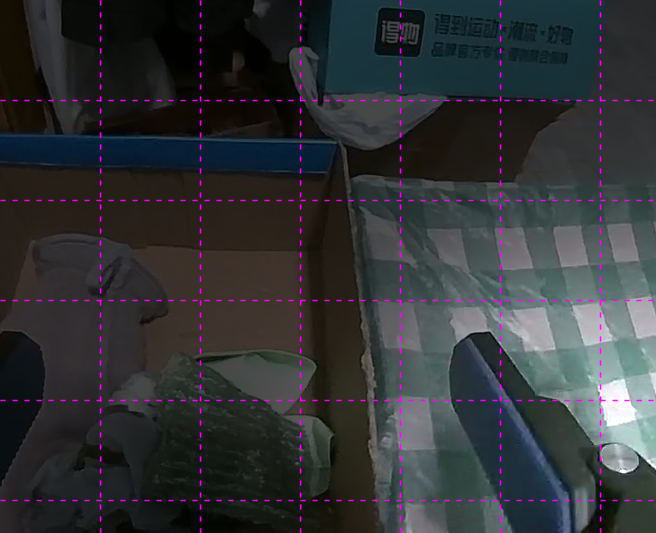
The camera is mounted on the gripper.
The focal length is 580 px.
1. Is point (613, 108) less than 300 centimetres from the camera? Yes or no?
Yes
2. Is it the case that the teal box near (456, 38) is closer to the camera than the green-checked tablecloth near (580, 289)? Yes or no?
No
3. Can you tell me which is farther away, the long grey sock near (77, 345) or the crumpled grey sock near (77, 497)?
The long grey sock
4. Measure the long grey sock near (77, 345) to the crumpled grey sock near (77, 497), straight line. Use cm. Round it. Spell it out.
Eleven centimetres
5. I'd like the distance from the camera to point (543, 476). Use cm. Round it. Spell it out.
Eight centimetres
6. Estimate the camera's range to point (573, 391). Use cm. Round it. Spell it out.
Thirty-nine centimetres
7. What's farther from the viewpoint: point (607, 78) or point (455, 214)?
Point (607, 78)
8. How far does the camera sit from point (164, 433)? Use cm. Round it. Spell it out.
Twenty-five centimetres
